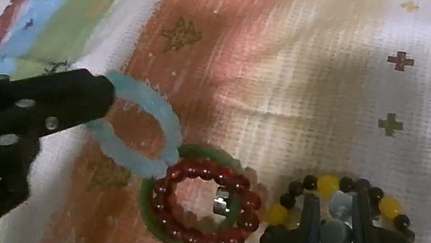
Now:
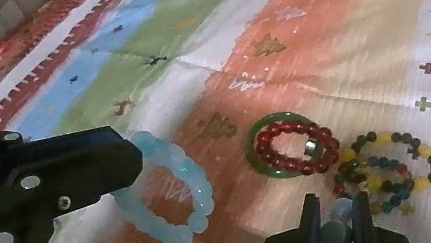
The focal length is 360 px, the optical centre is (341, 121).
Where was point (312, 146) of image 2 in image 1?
[222, 202]
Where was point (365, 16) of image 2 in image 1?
out of view
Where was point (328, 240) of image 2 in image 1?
on the gripper
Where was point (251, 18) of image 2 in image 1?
out of view
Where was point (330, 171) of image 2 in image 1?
out of view
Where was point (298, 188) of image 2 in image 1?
out of view
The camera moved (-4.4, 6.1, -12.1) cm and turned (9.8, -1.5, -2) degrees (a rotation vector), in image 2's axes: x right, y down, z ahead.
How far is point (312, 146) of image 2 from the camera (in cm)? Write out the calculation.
Same point in image 1: (222, 202)
Lens distortion: too large to triangulate
Estimated depth ~ 32.6 cm
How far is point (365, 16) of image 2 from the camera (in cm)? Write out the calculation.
Same point in image 1: out of view, so can't triangulate
Estimated depth ~ 45.5 cm
